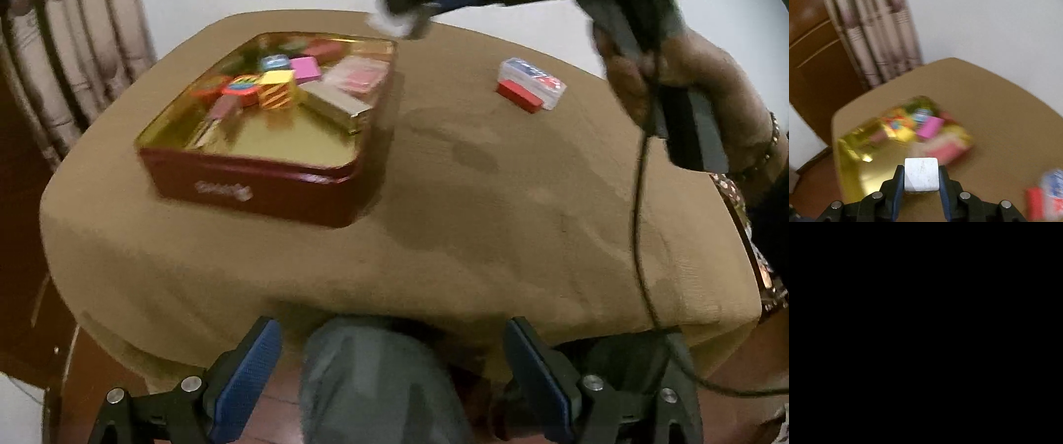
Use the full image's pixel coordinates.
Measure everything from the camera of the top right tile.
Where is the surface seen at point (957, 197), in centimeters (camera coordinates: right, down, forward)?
(2.1, 5.4, 7.3)

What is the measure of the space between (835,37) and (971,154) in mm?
877

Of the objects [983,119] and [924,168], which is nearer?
[924,168]

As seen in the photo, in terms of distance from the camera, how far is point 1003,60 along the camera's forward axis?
438 millimetres

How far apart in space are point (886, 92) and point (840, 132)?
20.5 cm

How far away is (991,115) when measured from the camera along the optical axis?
0.279 m

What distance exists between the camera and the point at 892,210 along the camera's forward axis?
0.202 ft

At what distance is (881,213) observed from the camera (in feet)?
0.192

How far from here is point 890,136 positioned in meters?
0.284

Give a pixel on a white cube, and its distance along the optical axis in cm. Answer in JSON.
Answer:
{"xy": [921, 174], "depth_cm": 10.5}

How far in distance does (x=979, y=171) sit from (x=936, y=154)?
0.282 feet

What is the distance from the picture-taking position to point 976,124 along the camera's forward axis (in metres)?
0.271

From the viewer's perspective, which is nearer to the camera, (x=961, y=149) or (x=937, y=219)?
(x=937, y=219)

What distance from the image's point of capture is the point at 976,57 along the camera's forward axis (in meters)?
0.548

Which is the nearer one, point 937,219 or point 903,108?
point 937,219

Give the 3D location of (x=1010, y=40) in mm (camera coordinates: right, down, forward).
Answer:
(294, -263, 372)

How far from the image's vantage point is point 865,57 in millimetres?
756

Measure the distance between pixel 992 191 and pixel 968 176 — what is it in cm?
5.4
